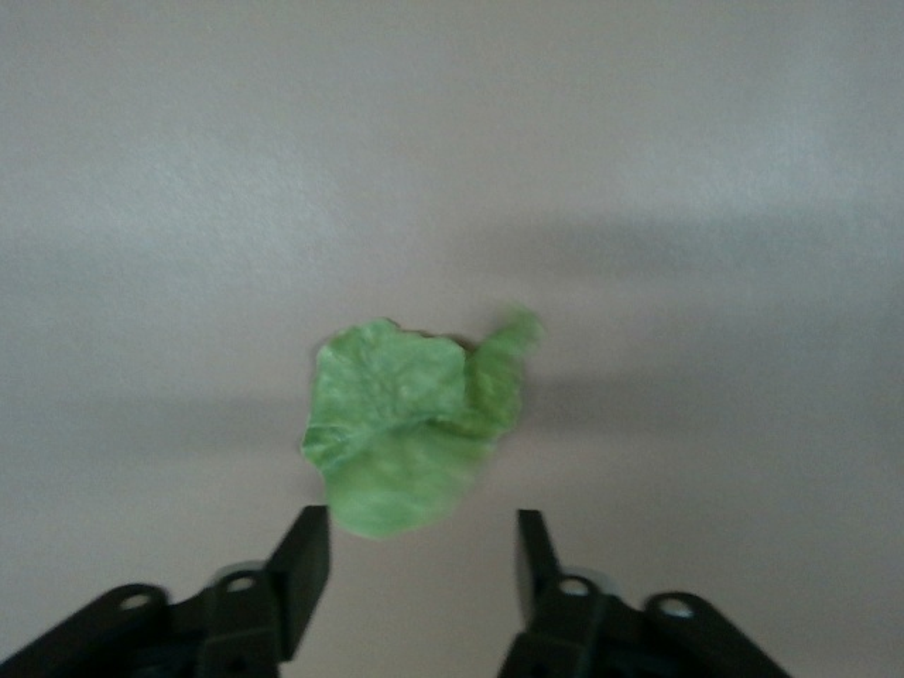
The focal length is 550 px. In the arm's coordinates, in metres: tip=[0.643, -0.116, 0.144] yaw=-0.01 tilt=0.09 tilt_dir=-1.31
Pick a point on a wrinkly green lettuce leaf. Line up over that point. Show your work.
Wrinkly green lettuce leaf: pixel (410, 425)
Where the gripper would land: (431, 418)
Offset right in the image ~ -0.011 m
Offset up in the image ~ -0.005 m
Image right, in the arm's axes = (cos(yaw), sin(yaw)) = (cos(-0.01), sin(-0.01)) = (1.000, -0.010)
Image up, in the arm's axes = (-sin(yaw), cos(yaw)) = (0.010, 1.000)
Move = offset right * image right + offset up * image up = -0.011 * (1.000, -0.010) + (-0.005) * (0.010, 1.000) = (-0.011, -0.005) m
New position = tip + move = (0.643, -0.116) + (-0.011, -0.005) = (0.632, -0.121) m
Length of the move = sqrt((-0.011)**2 + (-0.005)**2) = 0.012 m
Already lined up (within 0.02 m)? 0.012 < 0.02, so yes
